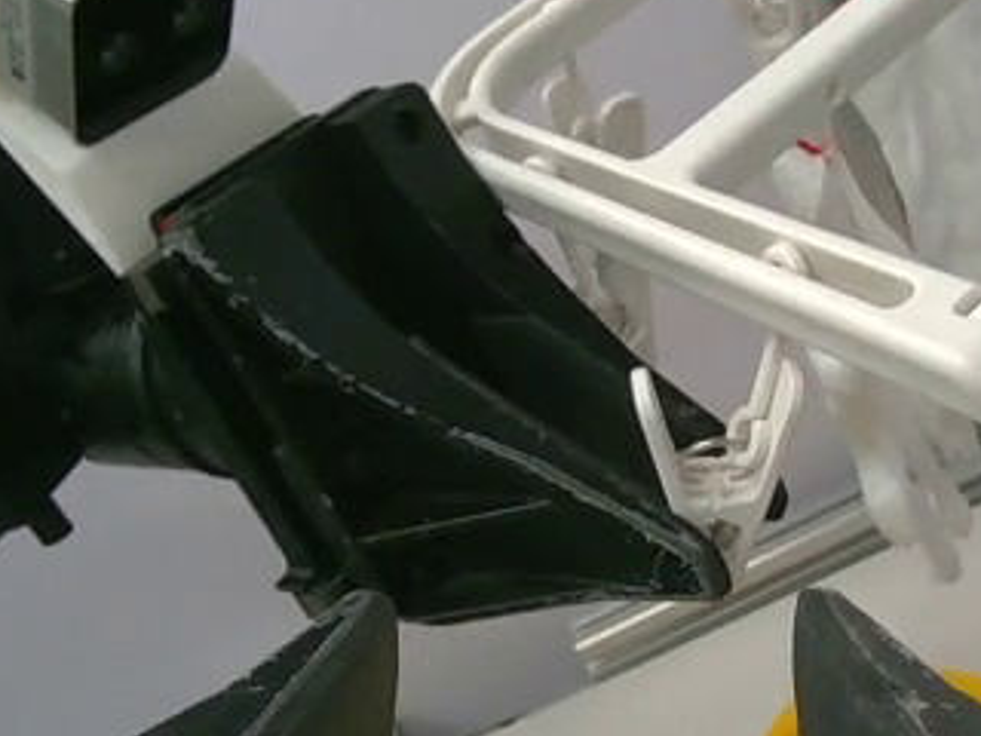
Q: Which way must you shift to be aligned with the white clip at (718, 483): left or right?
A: right
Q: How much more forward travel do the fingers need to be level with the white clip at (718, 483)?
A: 65 mm
